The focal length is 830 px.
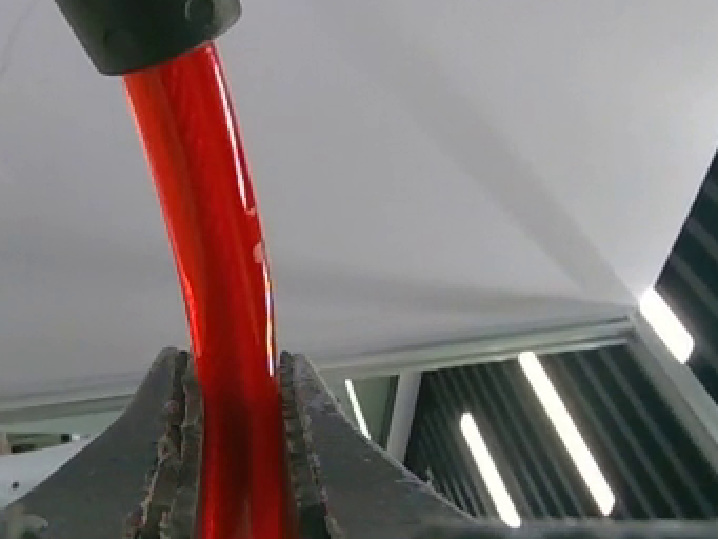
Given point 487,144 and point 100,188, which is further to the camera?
point 487,144

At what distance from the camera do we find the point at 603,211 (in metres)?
0.96

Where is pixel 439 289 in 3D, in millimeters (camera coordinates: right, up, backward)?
(89, -23, -978)

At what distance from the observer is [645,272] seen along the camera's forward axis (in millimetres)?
1060

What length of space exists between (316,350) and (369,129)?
307 mm

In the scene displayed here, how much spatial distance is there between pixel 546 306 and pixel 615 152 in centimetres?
22.5

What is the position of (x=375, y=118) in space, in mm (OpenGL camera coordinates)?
(14, 143, -792)

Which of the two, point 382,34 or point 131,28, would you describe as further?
point 382,34

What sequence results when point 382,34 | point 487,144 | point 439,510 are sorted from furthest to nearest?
point 487,144, point 382,34, point 439,510

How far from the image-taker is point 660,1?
79.5 cm

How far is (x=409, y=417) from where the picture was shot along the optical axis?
5.03m

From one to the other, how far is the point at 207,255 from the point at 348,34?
65.1cm

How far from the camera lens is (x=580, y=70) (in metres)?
0.82

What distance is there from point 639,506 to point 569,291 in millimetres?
2449

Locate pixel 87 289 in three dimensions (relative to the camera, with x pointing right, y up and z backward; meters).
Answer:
(-0.283, -0.021, -0.834)

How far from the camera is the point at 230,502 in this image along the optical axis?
0.12 m

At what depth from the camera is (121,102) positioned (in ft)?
2.31

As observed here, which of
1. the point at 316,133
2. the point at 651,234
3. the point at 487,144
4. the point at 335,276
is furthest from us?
the point at 651,234

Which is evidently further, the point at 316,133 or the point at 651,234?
the point at 651,234

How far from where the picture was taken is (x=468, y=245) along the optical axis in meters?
0.94

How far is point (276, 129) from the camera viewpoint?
0.77m

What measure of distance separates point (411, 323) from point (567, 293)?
19.7 centimetres

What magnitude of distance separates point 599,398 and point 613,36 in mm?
2764
